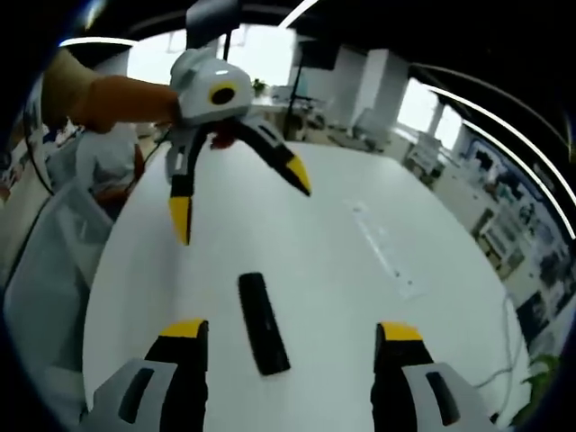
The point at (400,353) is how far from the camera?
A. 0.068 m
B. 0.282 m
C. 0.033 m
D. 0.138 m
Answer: A
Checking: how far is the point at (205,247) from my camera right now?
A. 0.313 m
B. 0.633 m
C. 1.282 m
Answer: A
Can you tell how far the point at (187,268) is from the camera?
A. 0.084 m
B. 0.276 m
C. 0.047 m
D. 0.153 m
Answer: B
